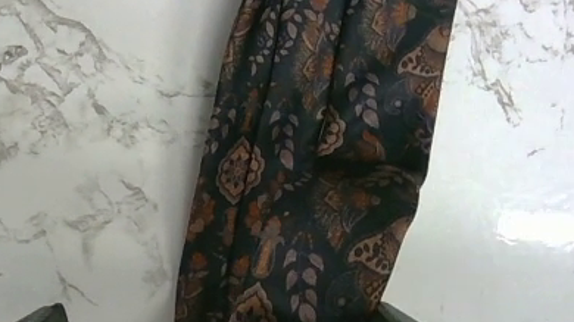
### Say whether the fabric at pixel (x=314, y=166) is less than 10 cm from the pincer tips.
yes

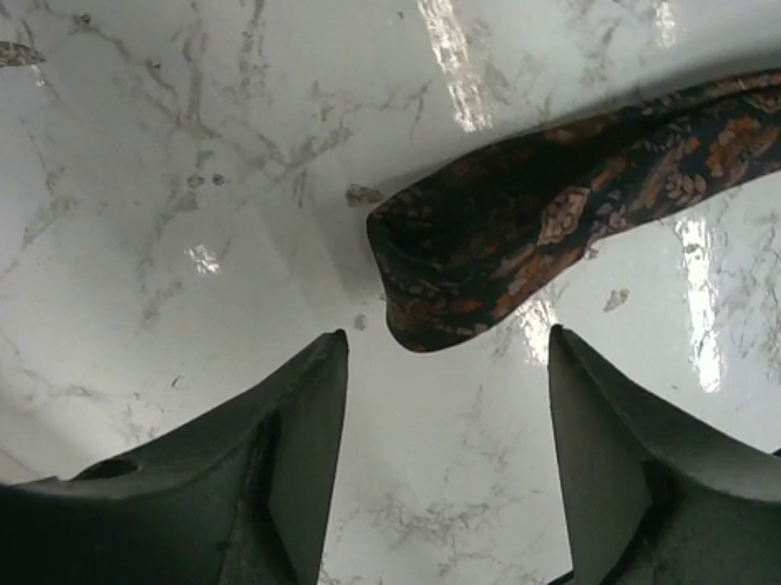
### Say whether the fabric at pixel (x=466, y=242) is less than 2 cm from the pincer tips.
no

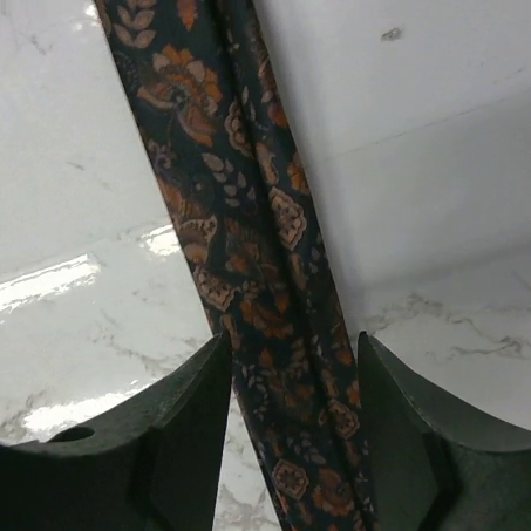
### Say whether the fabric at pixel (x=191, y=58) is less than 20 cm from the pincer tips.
yes

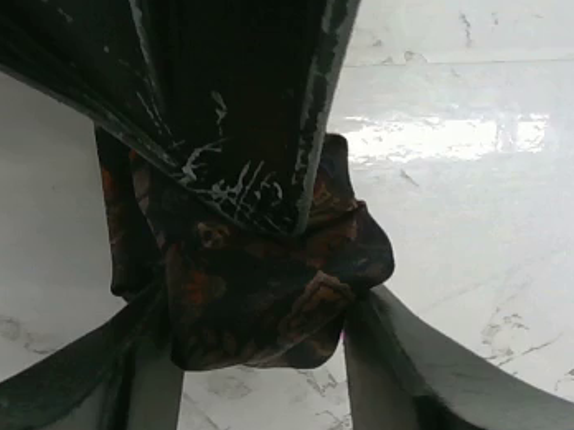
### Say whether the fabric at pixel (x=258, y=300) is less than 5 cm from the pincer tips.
yes

